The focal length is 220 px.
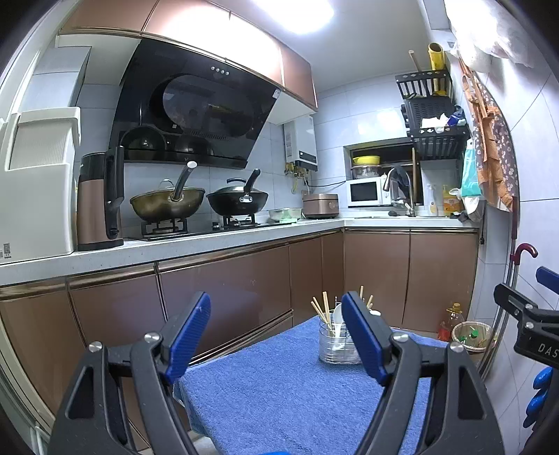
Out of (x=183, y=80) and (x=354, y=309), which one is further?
(x=183, y=80)

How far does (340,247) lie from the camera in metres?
1.373

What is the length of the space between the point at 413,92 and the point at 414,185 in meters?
0.751

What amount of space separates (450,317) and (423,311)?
235 mm

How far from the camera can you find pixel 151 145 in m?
0.896

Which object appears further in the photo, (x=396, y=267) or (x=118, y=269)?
(x=396, y=267)

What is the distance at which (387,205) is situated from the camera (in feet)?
5.422

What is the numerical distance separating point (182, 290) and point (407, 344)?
60.5 centimetres

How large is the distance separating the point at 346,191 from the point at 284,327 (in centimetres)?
144.4

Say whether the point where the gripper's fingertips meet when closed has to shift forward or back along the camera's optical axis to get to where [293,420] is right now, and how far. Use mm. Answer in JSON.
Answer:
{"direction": "forward", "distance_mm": 180}

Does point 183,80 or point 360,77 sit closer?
point 183,80

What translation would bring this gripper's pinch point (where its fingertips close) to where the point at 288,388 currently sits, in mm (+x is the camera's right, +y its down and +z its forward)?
(29, 323, 282)

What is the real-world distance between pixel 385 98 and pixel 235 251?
1955mm

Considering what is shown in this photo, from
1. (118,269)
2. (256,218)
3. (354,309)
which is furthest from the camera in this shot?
(256,218)

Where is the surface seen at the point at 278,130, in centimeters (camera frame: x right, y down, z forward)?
(2.4, -94.5, 177.3)

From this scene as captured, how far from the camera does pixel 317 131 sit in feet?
6.704

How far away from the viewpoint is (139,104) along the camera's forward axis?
682 mm

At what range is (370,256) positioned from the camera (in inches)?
51.19

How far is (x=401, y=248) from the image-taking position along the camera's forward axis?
1157 mm

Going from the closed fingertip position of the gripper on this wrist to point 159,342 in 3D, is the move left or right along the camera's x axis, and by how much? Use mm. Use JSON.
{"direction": "left", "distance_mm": 50}

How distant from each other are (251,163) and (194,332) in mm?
1581

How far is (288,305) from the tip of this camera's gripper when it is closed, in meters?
0.878

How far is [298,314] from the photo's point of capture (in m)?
1.020

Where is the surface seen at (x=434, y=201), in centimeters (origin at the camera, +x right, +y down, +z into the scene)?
(129.8, -28.3, 138.7)

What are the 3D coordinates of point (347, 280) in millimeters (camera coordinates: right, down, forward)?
(499, 313, 1428)

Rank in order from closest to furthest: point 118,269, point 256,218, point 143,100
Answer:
point 118,269, point 143,100, point 256,218

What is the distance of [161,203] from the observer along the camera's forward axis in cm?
69.8
